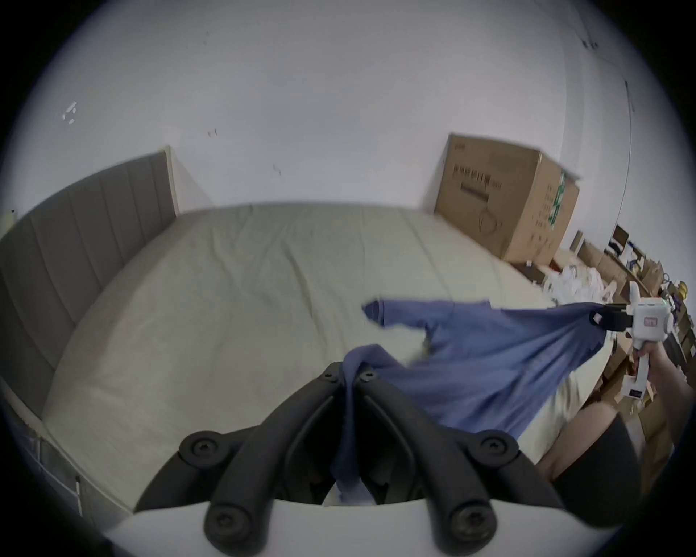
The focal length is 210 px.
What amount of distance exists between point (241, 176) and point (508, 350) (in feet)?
3.87

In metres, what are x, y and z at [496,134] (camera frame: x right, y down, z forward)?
(0.976, -0.954, 0.901)

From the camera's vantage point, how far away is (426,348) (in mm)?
345

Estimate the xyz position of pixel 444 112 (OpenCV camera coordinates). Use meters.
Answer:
(0.534, -0.920, 0.813)

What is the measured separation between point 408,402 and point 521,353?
0.37 metres

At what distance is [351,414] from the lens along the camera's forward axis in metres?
0.08

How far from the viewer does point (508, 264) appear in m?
0.70

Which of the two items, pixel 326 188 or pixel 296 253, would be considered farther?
pixel 326 188

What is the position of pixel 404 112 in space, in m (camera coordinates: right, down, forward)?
(0.286, -0.849, 0.804)

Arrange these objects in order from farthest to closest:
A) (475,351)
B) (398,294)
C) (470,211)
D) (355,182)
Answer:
1. (355,182)
2. (470,211)
3. (398,294)
4. (475,351)

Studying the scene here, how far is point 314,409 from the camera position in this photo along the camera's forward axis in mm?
67

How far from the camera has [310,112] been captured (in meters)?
0.75

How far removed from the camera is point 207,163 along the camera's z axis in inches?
29.93

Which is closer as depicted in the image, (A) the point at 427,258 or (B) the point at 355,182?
(A) the point at 427,258

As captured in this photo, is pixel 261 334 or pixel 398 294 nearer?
pixel 261 334

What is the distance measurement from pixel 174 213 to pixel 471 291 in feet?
4.35

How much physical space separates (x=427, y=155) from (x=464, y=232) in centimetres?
47.9

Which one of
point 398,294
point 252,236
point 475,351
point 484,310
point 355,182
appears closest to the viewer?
point 475,351

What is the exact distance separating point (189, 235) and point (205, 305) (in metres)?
0.44

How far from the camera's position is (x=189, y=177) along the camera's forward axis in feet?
2.52

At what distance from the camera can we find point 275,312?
37.7 centimetres

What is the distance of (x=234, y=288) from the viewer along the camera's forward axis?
415 millimetres

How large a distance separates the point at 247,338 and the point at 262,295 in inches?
4.41
